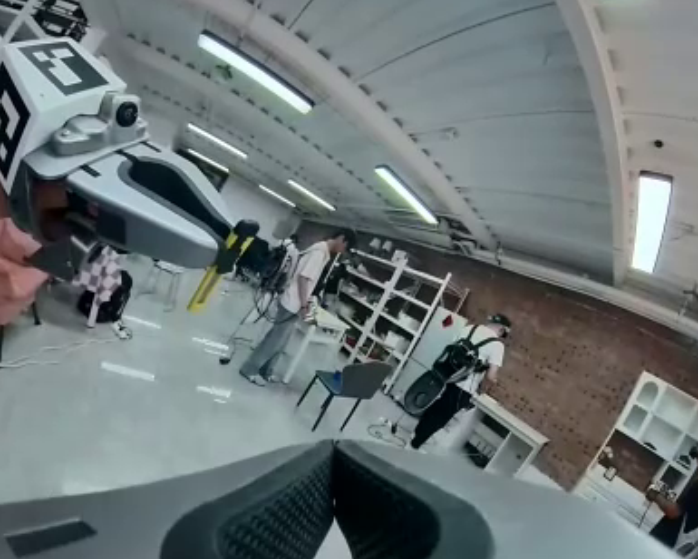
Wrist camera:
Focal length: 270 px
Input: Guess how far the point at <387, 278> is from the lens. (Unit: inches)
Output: 192 in.
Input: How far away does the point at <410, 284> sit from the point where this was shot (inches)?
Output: 183 in.
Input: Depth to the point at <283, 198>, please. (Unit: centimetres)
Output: 553 cm.
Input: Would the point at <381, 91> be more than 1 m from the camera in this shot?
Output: Yes.
